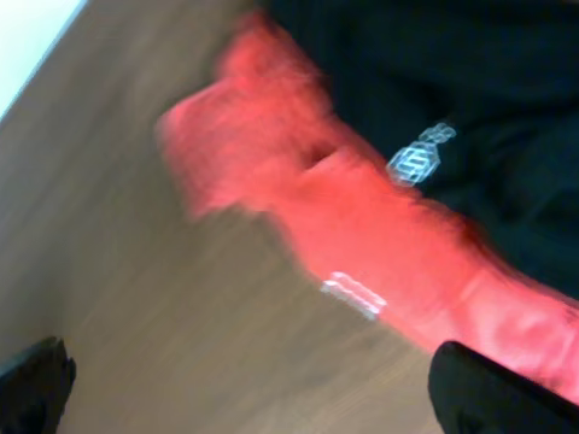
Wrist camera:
remaining gripper advance to the small round white logo located at (x=421, y=154)? A rough figure will do. Spell it out.
Answer:
seven inches
Can you confirm the jaws are lined up with the small round white logo located at (x=421, y=154) to within 1.7 inches?
Answer:
no
